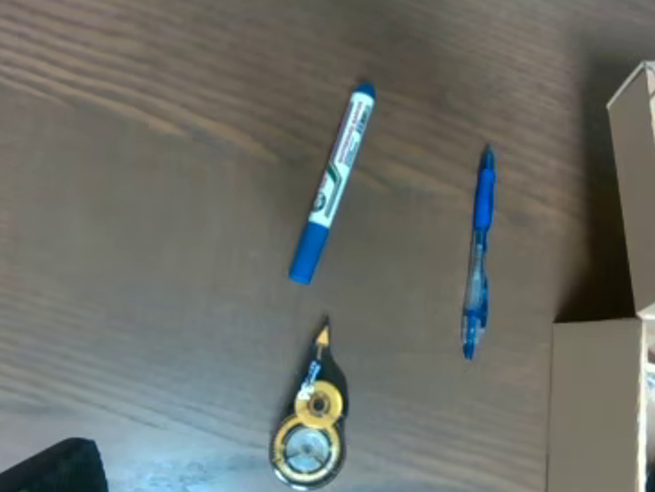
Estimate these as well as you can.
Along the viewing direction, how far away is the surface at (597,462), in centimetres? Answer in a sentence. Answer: The range from the camera to the surface at (597,462) is 32 cm.
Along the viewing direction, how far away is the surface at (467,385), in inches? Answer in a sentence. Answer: From the lens, the surface at (467,385) is about 15 in away.
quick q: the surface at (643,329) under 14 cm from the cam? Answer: No.
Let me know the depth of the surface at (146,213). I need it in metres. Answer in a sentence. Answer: The surface at (146,213) is at a depth of 0.38 m.
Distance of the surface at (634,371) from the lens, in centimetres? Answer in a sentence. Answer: The surface at (634,371) lies at roughly 30 cm from the camera.
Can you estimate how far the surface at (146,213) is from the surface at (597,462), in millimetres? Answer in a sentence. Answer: In the real scene, the surface at (597,462) and the surface at (146,213) are separated by 309 mm, point to point.
